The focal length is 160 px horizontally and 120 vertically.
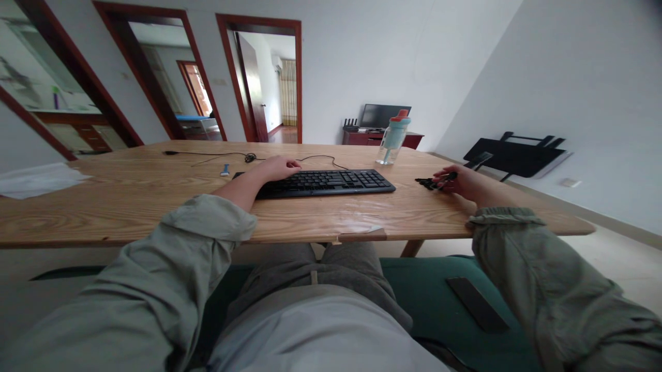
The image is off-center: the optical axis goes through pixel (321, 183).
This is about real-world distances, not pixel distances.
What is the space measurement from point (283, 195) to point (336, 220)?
146 millimetres

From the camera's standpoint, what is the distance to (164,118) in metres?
2.38

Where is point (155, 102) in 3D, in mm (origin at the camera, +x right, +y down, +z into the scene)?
(-2198, -1422, 2115)

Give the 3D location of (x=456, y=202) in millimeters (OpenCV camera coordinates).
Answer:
(340, 62, 398)

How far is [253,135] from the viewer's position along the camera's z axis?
107.89 inches

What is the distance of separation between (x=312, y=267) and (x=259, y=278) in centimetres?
13.4

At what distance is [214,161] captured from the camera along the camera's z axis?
0.56 meters

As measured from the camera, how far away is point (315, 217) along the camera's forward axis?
31.8 cm

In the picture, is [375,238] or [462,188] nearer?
[375,238]

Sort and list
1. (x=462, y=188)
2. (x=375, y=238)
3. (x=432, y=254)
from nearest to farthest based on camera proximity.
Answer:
(x=375, y=238), (x=462, y=188), (x=432, y=254)

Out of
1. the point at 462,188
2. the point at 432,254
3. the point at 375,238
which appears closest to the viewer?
the point at 375,238

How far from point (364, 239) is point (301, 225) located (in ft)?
0.39

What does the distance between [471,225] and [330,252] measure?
0.41 metres

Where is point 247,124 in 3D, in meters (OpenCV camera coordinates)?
(-1.155, -1.237, 2.509)

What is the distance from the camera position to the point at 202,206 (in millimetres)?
217

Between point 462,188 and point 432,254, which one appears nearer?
point 462,188

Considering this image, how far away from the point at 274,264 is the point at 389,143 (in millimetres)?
640

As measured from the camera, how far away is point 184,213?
0.675 ft

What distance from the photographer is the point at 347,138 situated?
2.40m

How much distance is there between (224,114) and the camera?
89.90 inches

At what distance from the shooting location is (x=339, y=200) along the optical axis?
37.4 cm

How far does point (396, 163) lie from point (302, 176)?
427 mm
